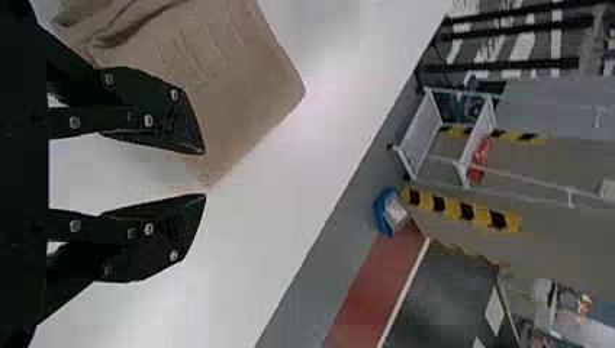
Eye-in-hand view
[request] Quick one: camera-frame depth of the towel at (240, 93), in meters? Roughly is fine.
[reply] Approx. 0.4 metres
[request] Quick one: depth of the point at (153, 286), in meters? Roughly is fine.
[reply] Approx. 0.4 metres
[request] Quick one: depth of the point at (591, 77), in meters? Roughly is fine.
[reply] Approx. 2.2 metres
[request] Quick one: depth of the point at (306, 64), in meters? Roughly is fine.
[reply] Approx. 0.5 metres
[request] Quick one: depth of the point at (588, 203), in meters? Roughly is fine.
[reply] Approx. 1.7 metres
